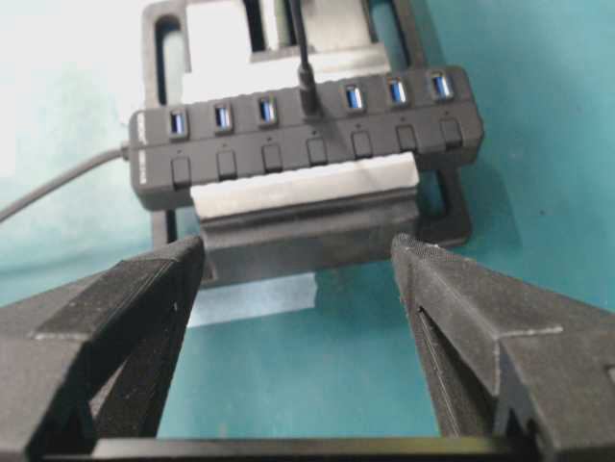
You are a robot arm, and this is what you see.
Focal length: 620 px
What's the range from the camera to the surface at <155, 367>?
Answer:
I'd estimate 12.4 centimetres.
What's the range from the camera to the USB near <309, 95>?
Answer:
I'd estimate 28.1 centimetres.
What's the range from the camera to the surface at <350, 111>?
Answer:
I'd estimate 29.0 centimetres.
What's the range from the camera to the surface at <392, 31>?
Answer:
I'd estimate 37.9 centimetres.
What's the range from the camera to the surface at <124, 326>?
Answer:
I'd estimate 9.6 centimetres.
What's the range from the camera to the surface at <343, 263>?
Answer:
I'd estimate 31.2 centimetres.
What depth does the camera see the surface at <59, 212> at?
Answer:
The camera is 34.2 centimetres from the surface at <59, 212>.
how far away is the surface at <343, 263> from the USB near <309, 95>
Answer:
About 8.4 centimetres apart.
